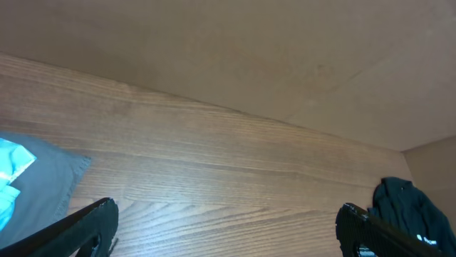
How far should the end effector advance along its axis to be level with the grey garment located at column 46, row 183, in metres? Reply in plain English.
The forward distance from the fingertips along the gripper's pointing direction to the grey garment located at column 46, row 183 is 0.185 m.
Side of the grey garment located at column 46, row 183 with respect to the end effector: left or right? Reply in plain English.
Aligning the TCP with the grey garment located at column 46, row 183 requires a shift to the left.
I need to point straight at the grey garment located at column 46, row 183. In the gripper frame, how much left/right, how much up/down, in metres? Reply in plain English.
The in-plane displacement from the gripper axis to the grey garment located at column 46, row 183 amounts to 0.257 m to the left and 0.138 m down.
